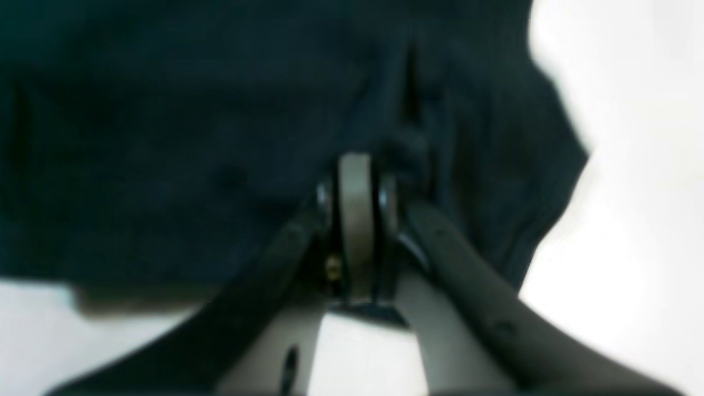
Q: Give me the range from the camera to the spot at (108,129).
A: Approximately 5.6 inches.
Q: Tell me the distance between the camera and the spot at (657,2).
A: Approximately 5.9 inches.
Q: I want to know how far the spot at (158,7) is from the camera.
A: Approximately 5.8 inches.
Q: Along the viewing direction, how far away is the spot at (650,195)?
A: Approximately 5.7 inches.
Q: what is distance of the spot at (217,23) to the camera
A: Approximately 5.7 inches.
Q: Estimate the camera's range to the spot at (660,272).
A: Approximately 5.6 inches.
